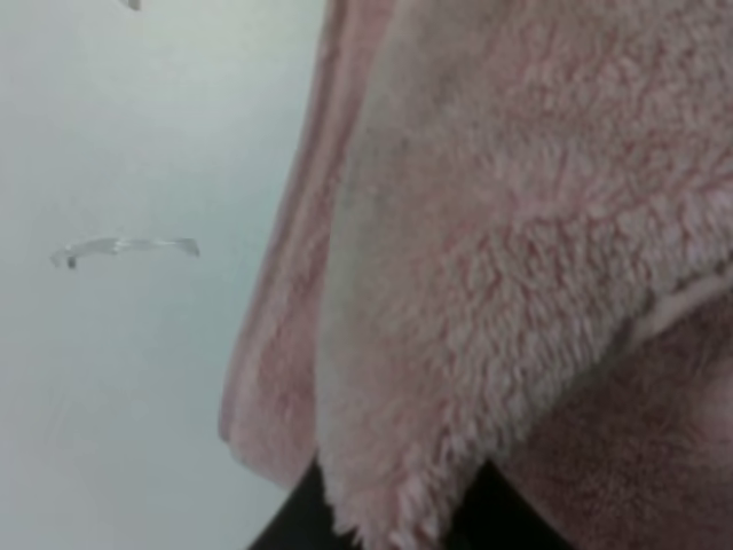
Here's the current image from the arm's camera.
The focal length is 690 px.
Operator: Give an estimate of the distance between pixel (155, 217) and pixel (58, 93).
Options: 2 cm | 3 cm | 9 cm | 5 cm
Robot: 5 cm
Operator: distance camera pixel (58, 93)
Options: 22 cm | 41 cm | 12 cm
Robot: 22 cm
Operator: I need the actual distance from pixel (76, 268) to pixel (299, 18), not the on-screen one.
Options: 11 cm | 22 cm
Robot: 11 cm
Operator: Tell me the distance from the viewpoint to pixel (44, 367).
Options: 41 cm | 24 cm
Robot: 24 cm
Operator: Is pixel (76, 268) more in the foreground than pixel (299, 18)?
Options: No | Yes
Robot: No
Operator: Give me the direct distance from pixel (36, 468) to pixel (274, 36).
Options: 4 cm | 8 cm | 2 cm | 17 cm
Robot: 17 cm
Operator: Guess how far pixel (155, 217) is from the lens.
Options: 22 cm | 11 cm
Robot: 22 cm
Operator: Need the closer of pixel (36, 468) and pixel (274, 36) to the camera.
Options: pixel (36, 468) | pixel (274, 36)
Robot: pixel (274, 36)
